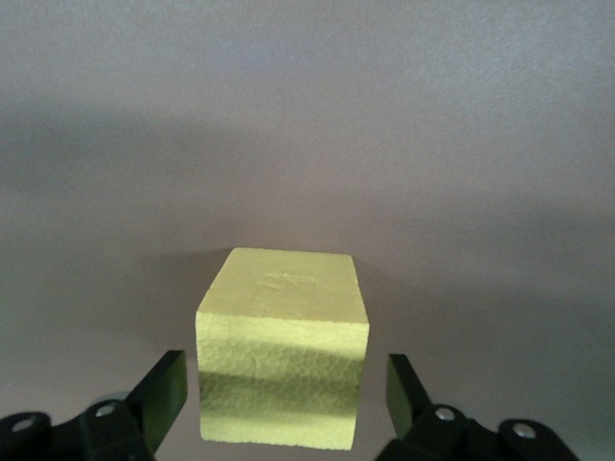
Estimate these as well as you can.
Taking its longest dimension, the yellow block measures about eight centimetres.
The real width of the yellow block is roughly five centimetres.
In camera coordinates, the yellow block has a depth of twelve centimetres.
